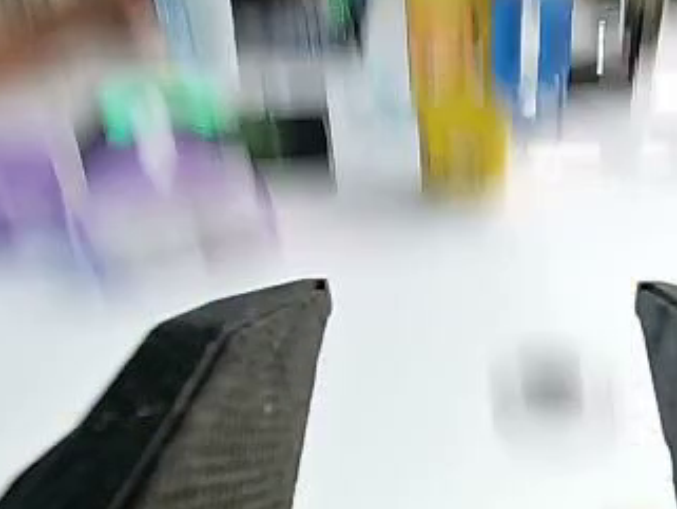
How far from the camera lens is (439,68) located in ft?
1.416

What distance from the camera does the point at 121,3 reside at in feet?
2.772

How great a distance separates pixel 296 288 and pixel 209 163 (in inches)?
11.33

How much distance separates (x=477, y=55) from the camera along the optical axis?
419 mm

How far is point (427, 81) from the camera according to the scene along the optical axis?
44.3 centimetres

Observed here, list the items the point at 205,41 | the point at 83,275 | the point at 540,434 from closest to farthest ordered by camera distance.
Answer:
1. the point at 540,434
2. the point at 83,275
3. the point at 205,41

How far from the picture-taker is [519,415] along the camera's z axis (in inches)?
10.36

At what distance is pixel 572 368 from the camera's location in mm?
284

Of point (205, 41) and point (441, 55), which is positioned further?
point (205, 41)

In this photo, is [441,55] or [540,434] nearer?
[540,434]

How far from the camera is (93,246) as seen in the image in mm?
370

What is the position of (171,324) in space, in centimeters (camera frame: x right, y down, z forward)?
(-1.8, 0.8, 7.8)

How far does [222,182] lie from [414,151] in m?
0.203

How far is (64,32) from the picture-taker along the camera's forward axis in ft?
2.829

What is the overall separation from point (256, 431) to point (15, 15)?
902 millimetres

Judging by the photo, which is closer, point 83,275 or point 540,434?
point 540,434

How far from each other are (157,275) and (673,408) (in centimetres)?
33.8

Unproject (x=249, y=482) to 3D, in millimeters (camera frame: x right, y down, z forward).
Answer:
(-9, 25, 75)

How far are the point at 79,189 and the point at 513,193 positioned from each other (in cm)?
26.9

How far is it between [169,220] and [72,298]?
0.062 m

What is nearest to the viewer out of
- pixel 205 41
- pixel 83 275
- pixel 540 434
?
pixel 540 434

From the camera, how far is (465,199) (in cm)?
44.8

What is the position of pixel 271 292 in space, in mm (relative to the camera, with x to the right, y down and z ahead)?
(-9, 5, 91)
